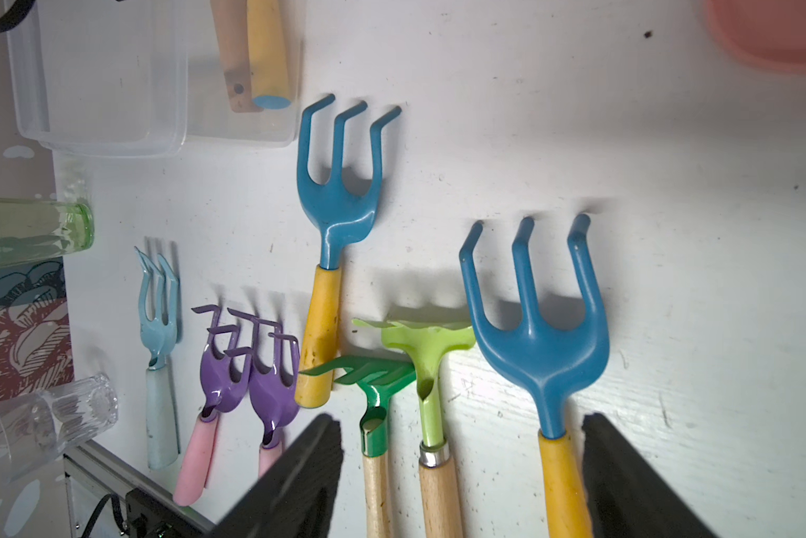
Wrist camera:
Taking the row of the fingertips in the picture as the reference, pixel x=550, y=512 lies below it.
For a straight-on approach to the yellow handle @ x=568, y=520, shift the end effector 6.0 cm to the right and 12.2 cm down.
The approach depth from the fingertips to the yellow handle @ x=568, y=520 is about 4.0 cm.
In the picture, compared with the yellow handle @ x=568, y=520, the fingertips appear higher.
